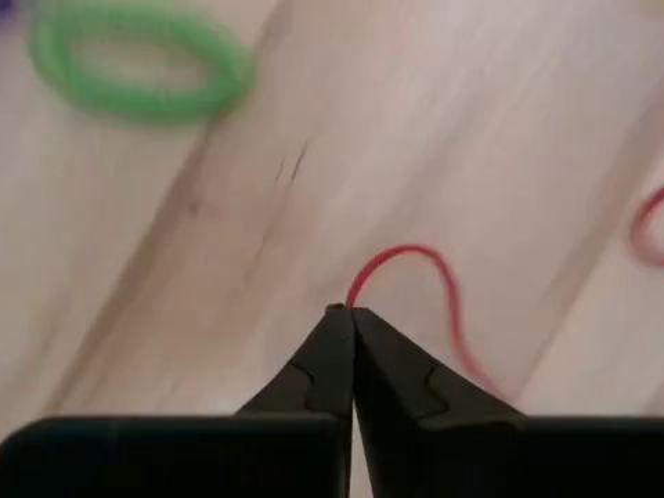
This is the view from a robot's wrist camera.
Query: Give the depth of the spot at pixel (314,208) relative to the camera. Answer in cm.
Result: Around 14.7 centimeters.
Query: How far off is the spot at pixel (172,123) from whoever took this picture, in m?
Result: It's 0.138 meters away.
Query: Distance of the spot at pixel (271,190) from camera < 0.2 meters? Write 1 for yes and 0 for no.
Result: 1
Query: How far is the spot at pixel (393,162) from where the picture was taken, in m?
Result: 0.149 meters.
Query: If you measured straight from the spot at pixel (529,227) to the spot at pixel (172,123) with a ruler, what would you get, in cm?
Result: It comes to 12.3 centimeters.
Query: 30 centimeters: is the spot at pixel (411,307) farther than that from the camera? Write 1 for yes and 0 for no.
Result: 0
